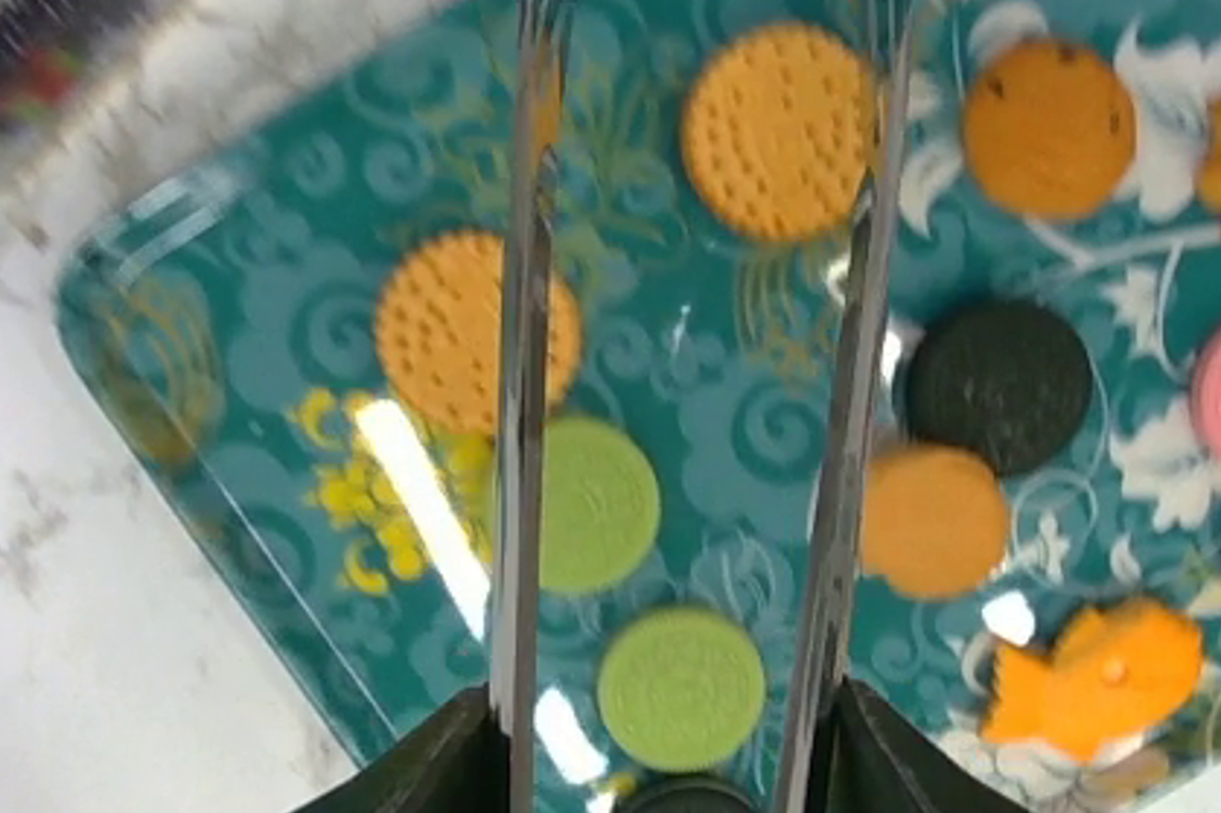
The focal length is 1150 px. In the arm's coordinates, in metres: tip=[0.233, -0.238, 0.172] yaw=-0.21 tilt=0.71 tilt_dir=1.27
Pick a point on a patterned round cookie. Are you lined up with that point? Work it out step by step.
Patterned round cookie: at (776, 118)
Going straight down, the gripper lands at: (623, 543)
Gap right in the image ~ 0.037 m
Gap up in the image ~ 0.102 m
Image right, in the arm's axes = (cos(yaw), sin(yaw)) = (cos(-0.21), sin(-0.21)) = (0.978, -0.208)
Image up, in the arm's axes = (-sin(yaw), cos(yaw)) = (0.208, 0.978)
Move = gap right * image right + gap up * image up = 0.037 * (0.978, -0.208) + 0.102 * (0.208, 0.978) = (0.057, 0.092) m
Goal = tip + move = (0.233, -0.238) + (0.057, 0.092) = (0.290, -0.146) m
Distance to move = sqrt(0.057**2 + 0.092**2) = 0.108 m
Lined up (within 0.02 m)? 0.108 >= 0.02, so no
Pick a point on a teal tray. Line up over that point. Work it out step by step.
Teal tray: at (220, 301)
Going straight down, the gripper lands at: (623, 543)
Gap right in the image ~ -0.097 m
Gap up in the image ~ 0.061 m
Image right, in the arm's axes = (cos(yaw), sin(yaw)) = (cos(-0.21), sin(-0.21)) = (0.978, -0.208)
Image up, in the arm's axes = (-sin(yaw), cos(yaw)) = (0.208, 0.978)
Move = gap right * image right + gap up * image up = -0.097 * (0.978, -0.208) + 0.061 * (0.208, 0.978) = (-0.082, 0.080) m
Goal = tip + move = (0.233, -0.238) + (-0.082, 0.080) = (0.151, -0.158) m
Distance to move = sqrt((-0.082)**2 + 0.080**2) = 0.115 m
Lined up before the move (within 0.02 m)? 0.115 >= 0.02, so no
